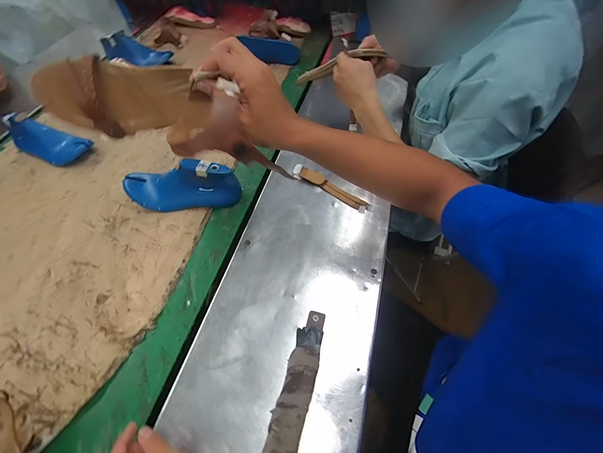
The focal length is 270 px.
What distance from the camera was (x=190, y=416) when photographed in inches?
15.89

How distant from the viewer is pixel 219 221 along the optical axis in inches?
23.03

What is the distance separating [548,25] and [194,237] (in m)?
0.677

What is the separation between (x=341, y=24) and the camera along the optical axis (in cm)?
101.3

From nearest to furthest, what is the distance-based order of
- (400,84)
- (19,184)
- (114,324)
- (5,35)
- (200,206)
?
(114,324), (200,206), (19,184), (400,84), (5,35)

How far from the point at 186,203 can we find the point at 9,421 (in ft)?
1.383

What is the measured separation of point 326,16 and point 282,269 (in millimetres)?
1004

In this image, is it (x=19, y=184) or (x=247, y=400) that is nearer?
(x=247, y=400)

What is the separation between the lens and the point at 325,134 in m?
0.357

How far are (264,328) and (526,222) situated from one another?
39.1 cm

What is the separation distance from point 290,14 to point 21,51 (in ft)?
4.178

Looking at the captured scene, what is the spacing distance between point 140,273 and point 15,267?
0.273 meters

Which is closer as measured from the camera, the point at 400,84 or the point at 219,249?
the point at 219,249

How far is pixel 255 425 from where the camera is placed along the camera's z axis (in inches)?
15.56

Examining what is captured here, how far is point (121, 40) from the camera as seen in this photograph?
918 millimetres

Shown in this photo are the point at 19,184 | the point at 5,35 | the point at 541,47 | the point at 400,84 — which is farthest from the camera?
the point at 5,35

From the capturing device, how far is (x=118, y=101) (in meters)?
0.371

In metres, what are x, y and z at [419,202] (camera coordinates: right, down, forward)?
(0.166, -0.034, 0.379)

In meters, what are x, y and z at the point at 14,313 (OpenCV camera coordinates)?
(-0.532, 0.162, 0.497)

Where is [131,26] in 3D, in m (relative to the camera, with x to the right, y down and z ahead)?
(-0.748, -0.882, 1.185)

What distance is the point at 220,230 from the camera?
570 millimetres

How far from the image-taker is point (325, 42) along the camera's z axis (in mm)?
1056

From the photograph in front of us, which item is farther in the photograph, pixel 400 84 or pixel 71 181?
pixel 400 84
